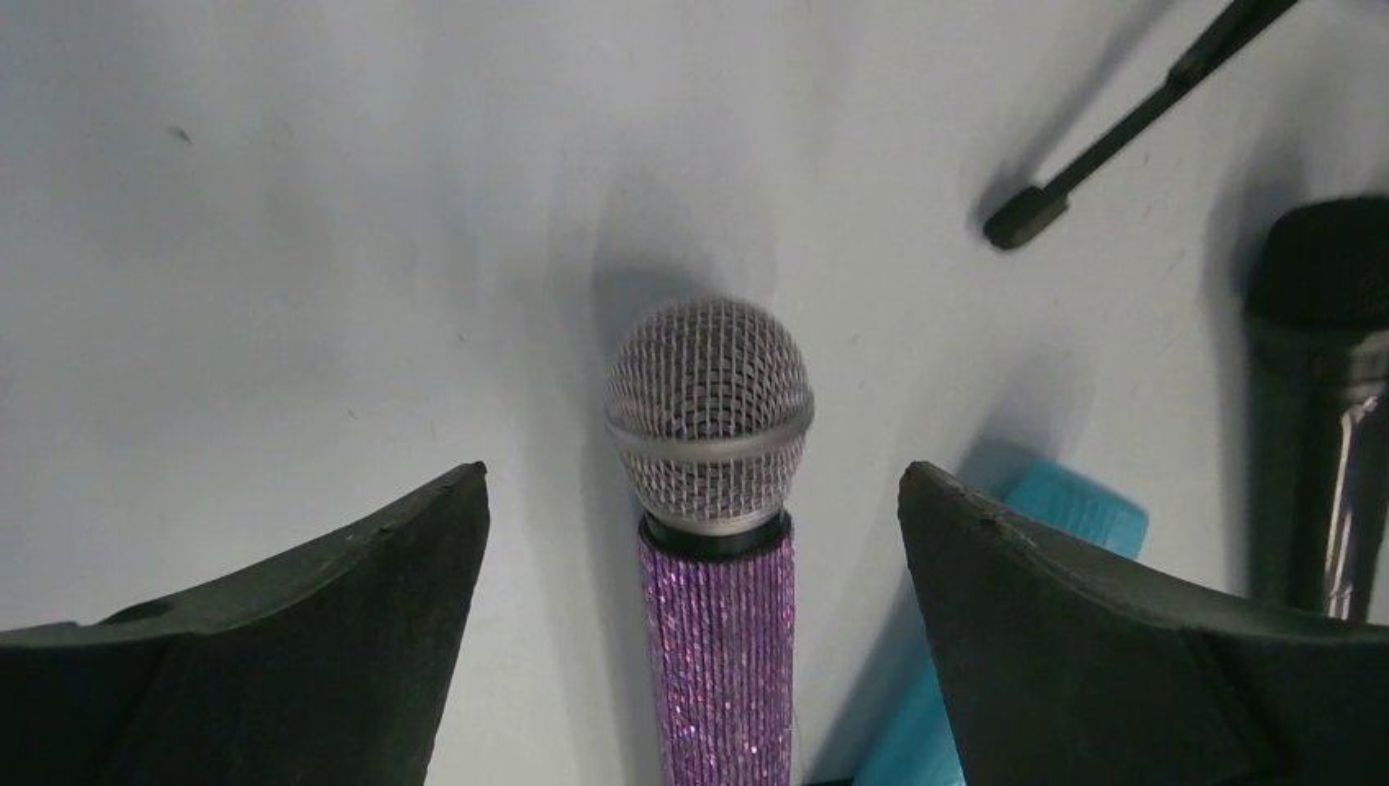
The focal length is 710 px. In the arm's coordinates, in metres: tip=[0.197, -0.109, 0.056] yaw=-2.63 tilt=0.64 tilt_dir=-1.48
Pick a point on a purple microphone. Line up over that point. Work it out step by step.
Purple microphone: pixel (711, 405)
Spot straight below the gripper: (684, 474)
Gap right in the picture ≈ 0.006 m
Gap up in the picture ≈ 0.015 m
Picture right, in the arm's axes = (cos(yaw), sin(yaw)) = (cos(-2.63), sin(-2.63)) = (-0.872, -0.490)
Picture up, in the arm's axes = (-sin(yaw), cos(yaw)) = (0.490, -0.872)
Move = gap right × picture right + gap up × picture up = 0.006 × (-0.872, -0.490) + 0.015 × (0.490, -0.872) = (0.002, -0.016) m
Target = tip + move = (0.197, -0.109) + (0.002, -0.016) = (0.199, -0.125) m
Length of the move = √(0.002² + (-0.016)²) = 0.016 m
Already lined up (within 0.02 m)? 0.016 < 0.02, so yes
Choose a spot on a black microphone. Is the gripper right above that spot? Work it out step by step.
Black microphone: pixel (1319, 285)
Spot straight below the gripper: (684, 474)
Gap right in the picture ≈ 0.211 m
Gap up in the picture ≈ 0.031 m
Picture right, in the arm's axes = (cos(yaw), sin(yaw)) = (cos(-2.63), sin(-2.63)) = (-0.872, -0.490)
Picture up, in the arm's axes = (-sin(yaw), cos(yaw)) = (0.490, -0.872)
Move = gap right × picture right + gap up × picture up = 0.211 × (-0.872, -0.490) + 0.031 × (0.490, -0.872) = (-0.169, -0.130) m
Target = tip + move = (0.197, -0.109) + (-0.169, -0.130) = (0.028, -0.239) m
Length of the move = √((-0.169)² + (-0.130)²) = 0.213 m
Lined up (within 0.02 m)? 0.213 ≥ 0.02, so no
